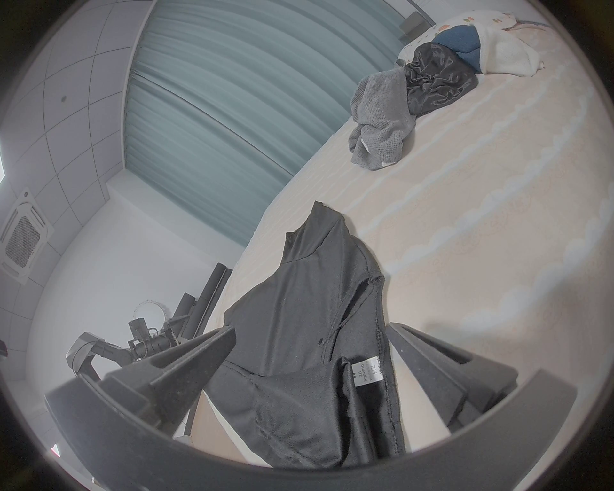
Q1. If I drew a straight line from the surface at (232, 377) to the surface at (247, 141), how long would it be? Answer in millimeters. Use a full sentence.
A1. Going straight from the surface at (232, 377) to the surface at (247, 141) covers 1750 mm.

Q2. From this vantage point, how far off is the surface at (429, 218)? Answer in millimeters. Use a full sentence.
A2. Looking through the camera, the surface at (429, 218) is about 143 mm away.

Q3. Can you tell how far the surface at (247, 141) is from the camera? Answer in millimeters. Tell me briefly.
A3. The surface at (247, 141) is at a depth of 1381 mm.

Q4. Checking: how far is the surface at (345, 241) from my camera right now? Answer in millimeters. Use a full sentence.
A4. The surface at (345, 241) appears at a camera distance of 213 mm.

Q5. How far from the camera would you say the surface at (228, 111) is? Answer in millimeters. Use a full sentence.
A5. In this image, the depth of the surface at (228, 111) is roughly 1159 mm.

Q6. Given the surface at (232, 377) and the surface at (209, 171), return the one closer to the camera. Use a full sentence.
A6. Comparing how far the surface at (232, 377) and the surface at (209, 171) are from the camera, the nearer is the surface at (232, 377).

